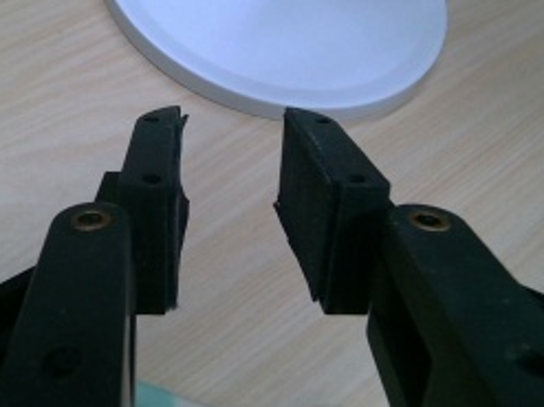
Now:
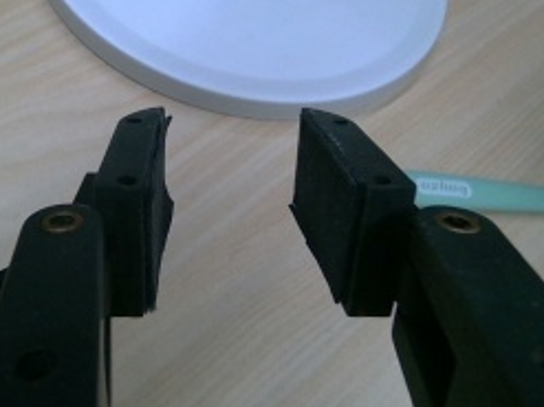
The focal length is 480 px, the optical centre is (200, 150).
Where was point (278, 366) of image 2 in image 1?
[288, 315]
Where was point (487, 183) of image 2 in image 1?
[470, 183]
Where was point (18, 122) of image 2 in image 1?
[87, 112]
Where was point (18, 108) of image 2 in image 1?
[87, 101]
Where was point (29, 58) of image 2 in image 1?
[95, 61]
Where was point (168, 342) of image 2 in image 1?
[202, 290]
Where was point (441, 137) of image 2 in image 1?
[434, 143]
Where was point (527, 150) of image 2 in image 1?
[508, 159]
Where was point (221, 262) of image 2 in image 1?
[246, 232]
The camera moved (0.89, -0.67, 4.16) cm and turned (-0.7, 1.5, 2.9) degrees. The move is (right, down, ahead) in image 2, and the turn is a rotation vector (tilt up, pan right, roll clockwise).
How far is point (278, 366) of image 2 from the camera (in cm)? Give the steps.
In image 1: (288, 315)
Lens distortion: small
With the camera's turn undone = (288, 315) rotated by (0.7, -1.5, -2.9) degrees = (283, 303)
Shift in y = 303 - 366 = -63 px
Pixels from centre = 303 - 150 = 153 px
Depth = (focal length * move down - pixels from centre * move ahead) / shift = (480 * (-0.67) - 153 * 4.16) / (-63) = (-321.6 - 636.48) / (-63) = -958.08 / (-63) = 15.2 cm
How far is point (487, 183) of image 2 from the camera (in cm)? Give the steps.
In image 1: (470, 183)
Lens distortion: small
With the camera's turn undone = (470, 183) rotated by (0.7, -1.5, -2.9) degrees = (455, 164)
Shift in x = 455 - 487 = -32 px
Pixels from centre = 455 - 200 = 255 px
Depth = (focal length * move right - pixels from centre * move ahead) / shift = (480 * 0.89 - 255 * 4.16) / (-32) = (427.2 - 1060.8) / (-32) = -633.6 / (-32) = 19.8 cm
